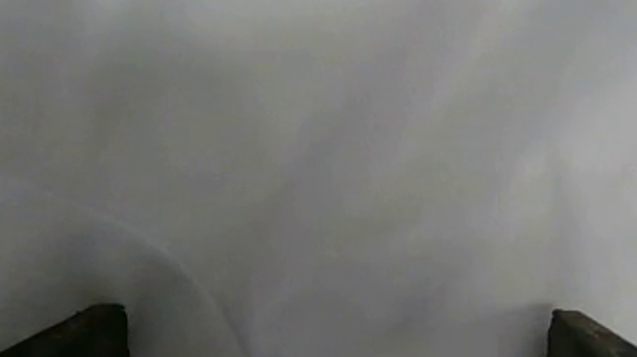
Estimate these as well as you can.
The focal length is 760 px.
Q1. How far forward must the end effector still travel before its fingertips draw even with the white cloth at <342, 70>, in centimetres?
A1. About 3.7 centimetres

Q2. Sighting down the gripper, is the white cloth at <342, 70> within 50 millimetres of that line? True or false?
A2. True

